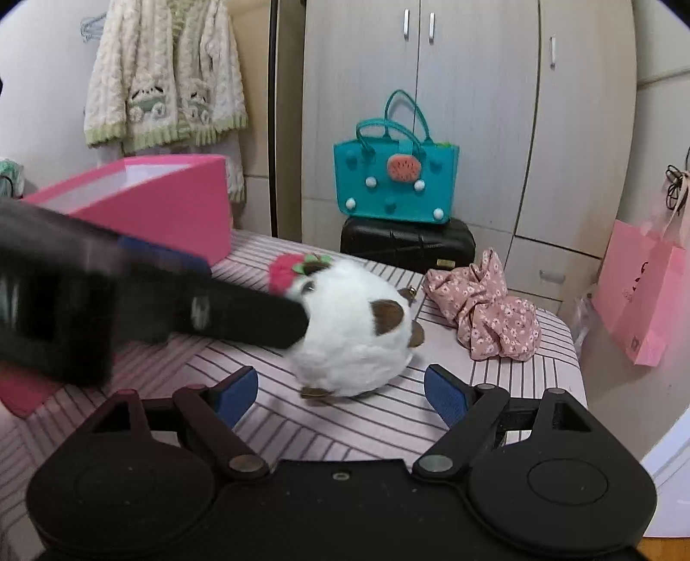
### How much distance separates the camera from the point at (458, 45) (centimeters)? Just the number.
64

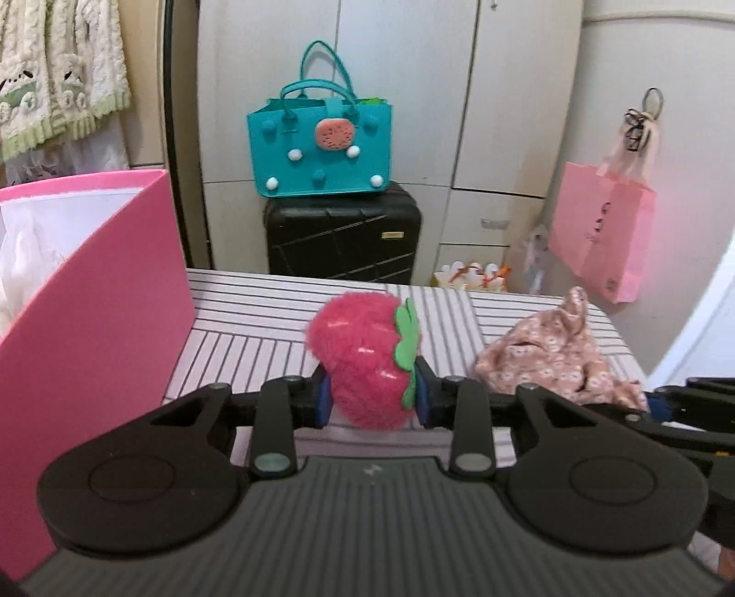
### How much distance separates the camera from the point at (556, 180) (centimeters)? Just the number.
94

